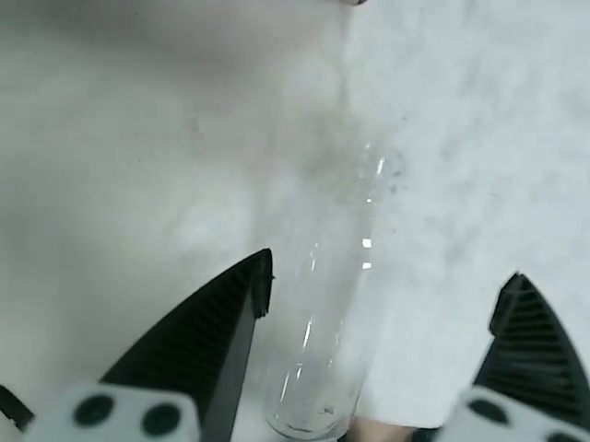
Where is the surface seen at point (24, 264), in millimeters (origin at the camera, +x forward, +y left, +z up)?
(196, 131, -20)

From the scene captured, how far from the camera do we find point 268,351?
206mm

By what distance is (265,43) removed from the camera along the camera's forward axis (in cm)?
16.0

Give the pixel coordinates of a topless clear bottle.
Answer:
[336, 314]

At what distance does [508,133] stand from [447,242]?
50 mm

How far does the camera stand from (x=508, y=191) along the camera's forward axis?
0.17 m

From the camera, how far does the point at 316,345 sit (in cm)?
20.5

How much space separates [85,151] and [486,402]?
0.17m

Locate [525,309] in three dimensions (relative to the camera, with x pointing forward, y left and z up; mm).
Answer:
(104, -56, -22)

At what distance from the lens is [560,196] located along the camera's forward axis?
17.3 cm

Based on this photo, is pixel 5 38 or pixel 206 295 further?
pixel 5 38

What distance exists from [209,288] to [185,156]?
8.0 cm

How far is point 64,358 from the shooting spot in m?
0.21

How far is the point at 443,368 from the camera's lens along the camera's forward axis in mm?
203

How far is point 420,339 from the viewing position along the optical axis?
7.79 inches

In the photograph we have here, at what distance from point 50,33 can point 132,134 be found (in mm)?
49

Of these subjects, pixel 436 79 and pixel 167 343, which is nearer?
pixel 167 343
